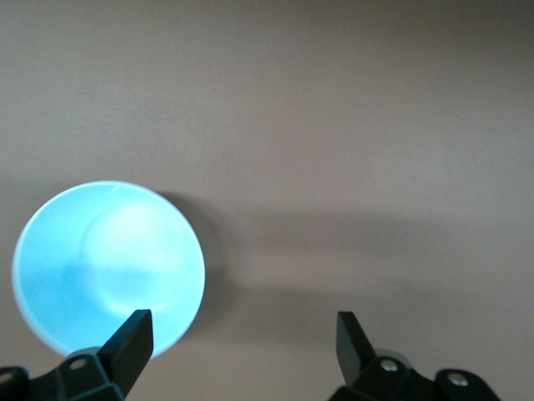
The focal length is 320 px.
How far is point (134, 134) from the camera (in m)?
0.240
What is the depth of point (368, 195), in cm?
25.3
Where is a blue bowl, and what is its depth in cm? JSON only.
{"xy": [106, 251], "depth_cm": 23.9}
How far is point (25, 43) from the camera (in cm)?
23.2
